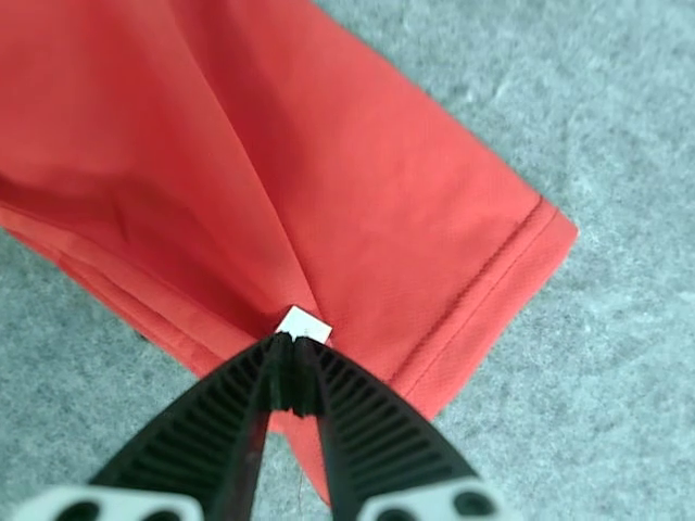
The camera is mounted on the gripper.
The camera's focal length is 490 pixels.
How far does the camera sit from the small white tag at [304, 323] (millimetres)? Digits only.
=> 164
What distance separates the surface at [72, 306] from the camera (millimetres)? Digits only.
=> 174
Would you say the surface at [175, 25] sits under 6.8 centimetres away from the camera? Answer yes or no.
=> no
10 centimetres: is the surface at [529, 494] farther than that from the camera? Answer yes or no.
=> yes
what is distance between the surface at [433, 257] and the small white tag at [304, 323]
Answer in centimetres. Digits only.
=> 5.5
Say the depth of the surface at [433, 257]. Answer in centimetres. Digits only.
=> 18.4
